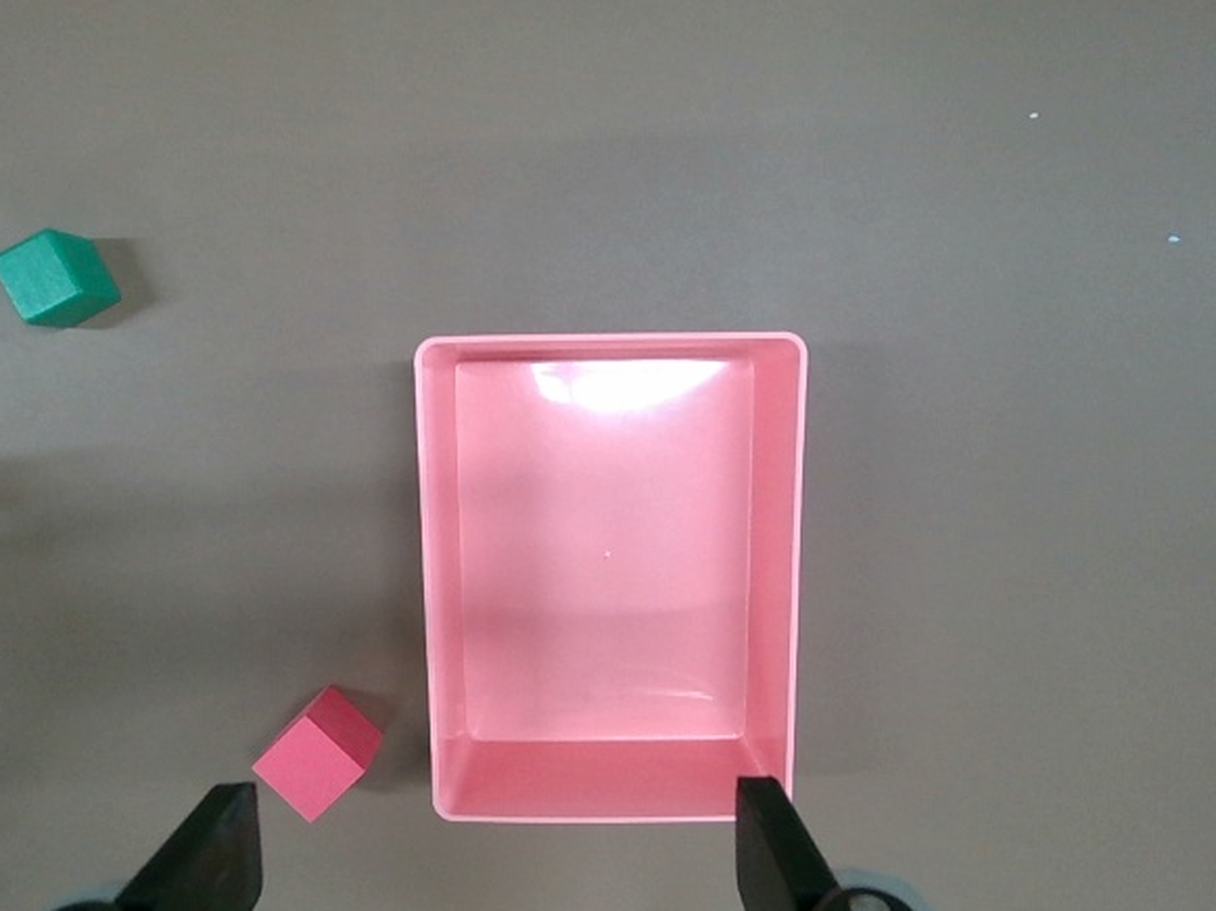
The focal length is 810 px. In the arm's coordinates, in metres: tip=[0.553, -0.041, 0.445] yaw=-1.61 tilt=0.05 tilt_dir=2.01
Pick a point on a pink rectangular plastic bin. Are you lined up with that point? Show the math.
Pink rectangular plastic bin: pixel (615, 475)
Going straight down, the gripper lands at: (560, 494)
Offset right in the image: about 0.041 m
Offset up in the image: about 0.014 m
Image right, in the arm's axes = (cos(yaw), sin(yaw)) = (cos(-1.61), sin(-1.61)) = (-0.039, -0.999)
Image up, in the arm's axes = (-sin(yaw), cos(yaw)) = (0.999, -0.039)
Move = offset right * image right + offset up * image up = 0.041 * (-0.039, -0.999) + 0.014 * (0.999, -0.039) = (0.012, -0.042) m
Target = tip + move = (0.553, -0.041) + (0.012, -0.042) = (0.565, -0.083) m
Length of the move = sqrt(0.012^2 + (-0.042)^2) = 0.044 m
Lined up (within 0.02 m)? 0.044 >= 0.02, so no
